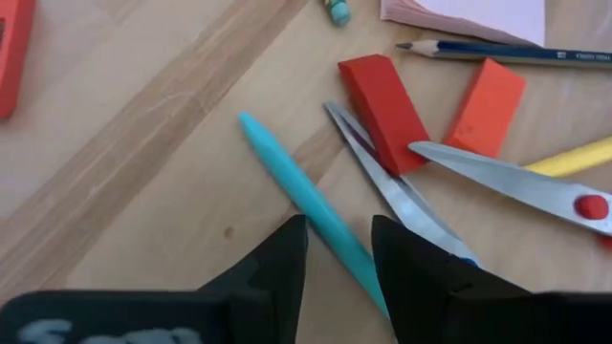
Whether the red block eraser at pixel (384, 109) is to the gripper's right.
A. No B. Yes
B
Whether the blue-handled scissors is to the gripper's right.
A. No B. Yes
B
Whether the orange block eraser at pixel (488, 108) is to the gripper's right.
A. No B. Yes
B
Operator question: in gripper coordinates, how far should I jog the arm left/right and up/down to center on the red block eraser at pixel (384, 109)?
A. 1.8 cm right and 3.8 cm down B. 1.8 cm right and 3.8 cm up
B
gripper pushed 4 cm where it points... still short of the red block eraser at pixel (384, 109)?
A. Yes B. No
B
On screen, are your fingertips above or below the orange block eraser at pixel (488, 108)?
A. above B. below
B
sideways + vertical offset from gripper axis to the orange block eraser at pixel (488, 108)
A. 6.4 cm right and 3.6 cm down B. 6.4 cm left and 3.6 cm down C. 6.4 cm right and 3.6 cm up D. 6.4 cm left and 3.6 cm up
C
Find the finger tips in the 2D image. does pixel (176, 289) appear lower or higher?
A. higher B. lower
B
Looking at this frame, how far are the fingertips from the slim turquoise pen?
0.9 cm
